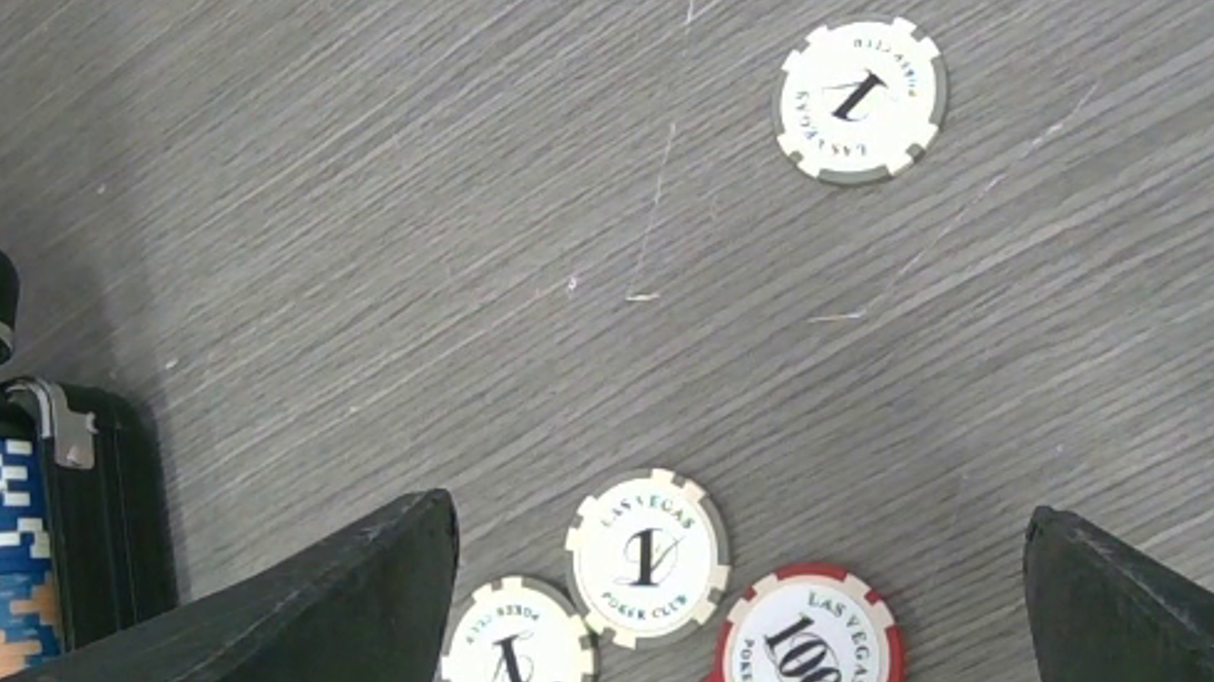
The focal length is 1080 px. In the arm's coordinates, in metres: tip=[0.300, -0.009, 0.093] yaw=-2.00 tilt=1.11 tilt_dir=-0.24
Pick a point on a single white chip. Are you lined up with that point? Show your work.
Single white chip: pixel (860, 100)
Where the gripper would land if it went straight down: (877, 560)
Offset right in the image ≈ 0.000 m
Offset up in the image ≈ 0.101 m
Image right, in the arm's axes = (cos(yaw), sin(yaw)) = (cos(-2.00), sin(-2.00)) = (-0.416, -0.909)
Image up, in the arm's axes = (-sin(yaw), cos(yaw)) = (0.909, -0.416)
Move = offset right × image right + offset up × image up = 0.000 × (-0.416, -0.909) + 0.101 × (0.909, -0.416) = (0.092, -0.042) m
Target = tip + move = (0.300, -0.009) + (0.092, -0.042) = (0.392, -0.051) m
Length of the move = √(0.092² + (-0.042)²) = 0.101 m
Lined up (within 0.02 m)? 0.101 ≥ 0.02, so no
